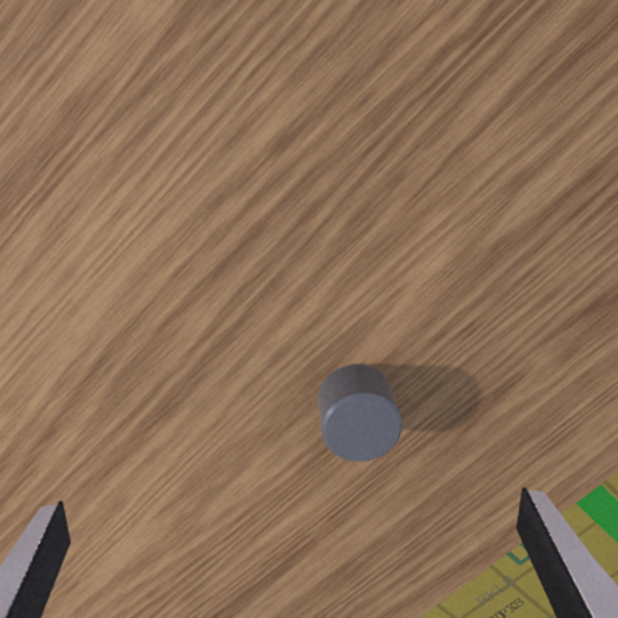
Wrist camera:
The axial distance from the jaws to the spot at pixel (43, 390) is 4.3 inches.
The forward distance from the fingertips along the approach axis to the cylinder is 3.6 inches.
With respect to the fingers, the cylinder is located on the right.
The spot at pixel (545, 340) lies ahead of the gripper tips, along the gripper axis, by 4.5 inches.
